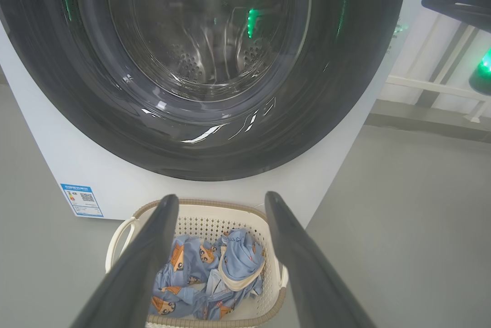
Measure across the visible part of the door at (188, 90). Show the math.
True size ≈ 43.9 cm
Edges: (42, 90), (364, 90)
Size in pixels = 364 − 42 = 322 px
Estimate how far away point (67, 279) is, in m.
0.44
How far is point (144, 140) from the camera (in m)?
0.36
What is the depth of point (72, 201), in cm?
49.9
